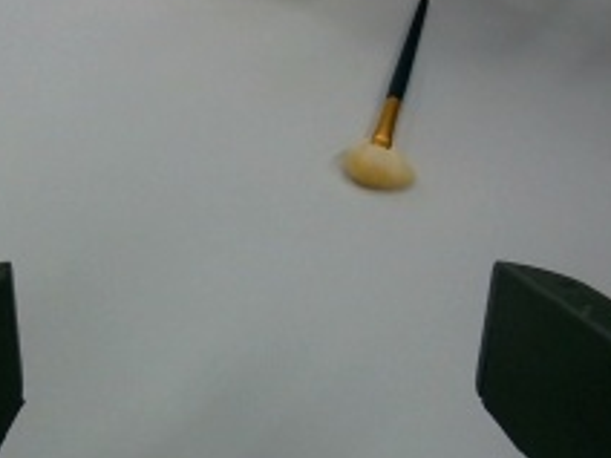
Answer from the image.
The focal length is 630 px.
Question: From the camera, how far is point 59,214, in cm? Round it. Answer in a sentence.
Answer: The distance between the lens and point 59,214 is 22 centimetres.

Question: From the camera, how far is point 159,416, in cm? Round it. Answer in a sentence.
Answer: The distance between the lens and point 159,416 is 18 centimetres.

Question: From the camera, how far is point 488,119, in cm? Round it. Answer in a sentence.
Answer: The distance between the lens and point 488,119 is 31 centimetres.

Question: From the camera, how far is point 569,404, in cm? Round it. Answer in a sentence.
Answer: The distance between the lens and point 569,404 is 9 centimetres.

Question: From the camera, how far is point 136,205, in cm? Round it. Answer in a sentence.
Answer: The distance between the lens and point 136,205 is 23 centimetres.

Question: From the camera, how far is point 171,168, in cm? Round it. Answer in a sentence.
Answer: The distance between the lens and point 171,168 is 25 centimetres.

